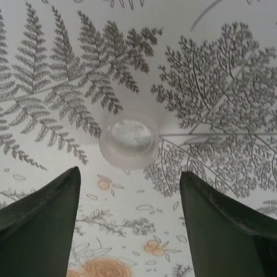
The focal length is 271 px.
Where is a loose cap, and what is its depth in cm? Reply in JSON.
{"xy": [130, 139], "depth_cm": 15.8}
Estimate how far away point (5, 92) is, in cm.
15.2
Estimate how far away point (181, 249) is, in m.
0.198
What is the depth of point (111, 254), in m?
0.210
